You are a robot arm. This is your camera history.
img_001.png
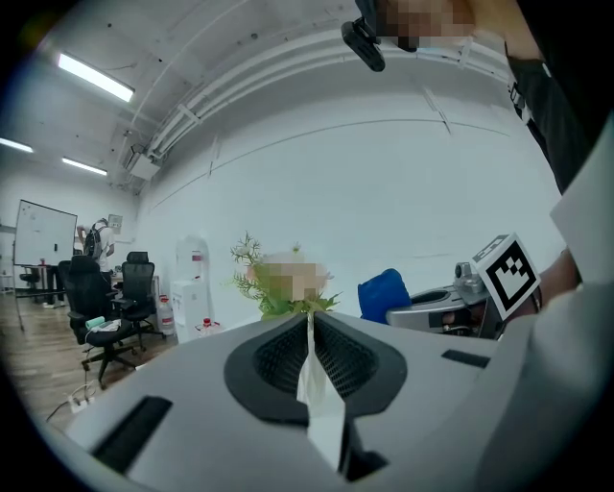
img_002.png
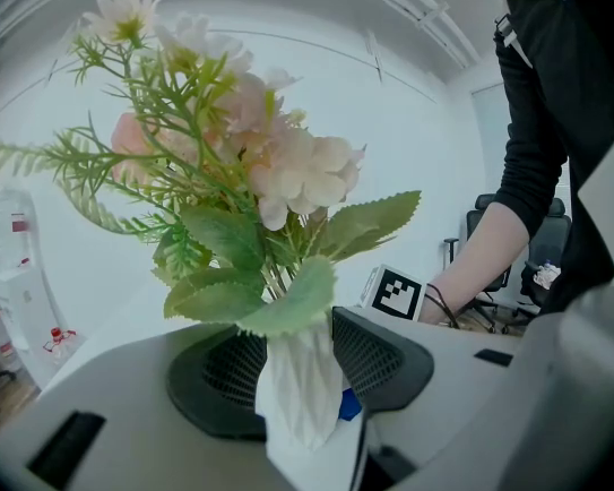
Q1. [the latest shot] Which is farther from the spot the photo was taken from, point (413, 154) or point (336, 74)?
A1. Farther: point (413, 154)

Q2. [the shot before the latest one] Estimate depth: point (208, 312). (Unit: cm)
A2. Somewhere near 132.5 centimeters.

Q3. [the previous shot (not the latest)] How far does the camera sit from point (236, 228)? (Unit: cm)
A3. It's 131.3 centimeters away.

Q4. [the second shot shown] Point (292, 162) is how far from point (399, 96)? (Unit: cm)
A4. 162.1 centimeters

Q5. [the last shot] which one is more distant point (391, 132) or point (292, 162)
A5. Point (391, 132).

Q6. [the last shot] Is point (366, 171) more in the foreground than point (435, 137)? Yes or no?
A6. yes

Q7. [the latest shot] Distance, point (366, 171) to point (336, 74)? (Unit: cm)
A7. I get 69.4 centimeters.

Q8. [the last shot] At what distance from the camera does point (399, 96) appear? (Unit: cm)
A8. 98.1 centimeters or so.

